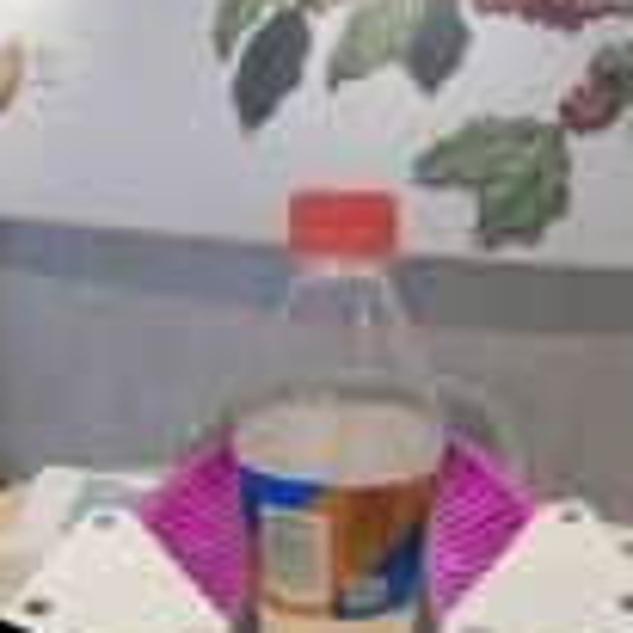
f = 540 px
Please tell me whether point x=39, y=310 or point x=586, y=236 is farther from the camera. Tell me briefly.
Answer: Between point x=586, y=236 and point x=39, y=310, the one that lies farther from the camera is point x=39, y=310.
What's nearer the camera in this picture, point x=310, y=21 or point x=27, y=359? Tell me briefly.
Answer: Of the two, point x=310, y=21 and point x=27, y=359, the one nearest the camera is point x=310, y=21.
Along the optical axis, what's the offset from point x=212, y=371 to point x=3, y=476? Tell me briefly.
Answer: Point x=3, y=476 is more remote from the camera than point x=212, y=371 by 0.8 ft.
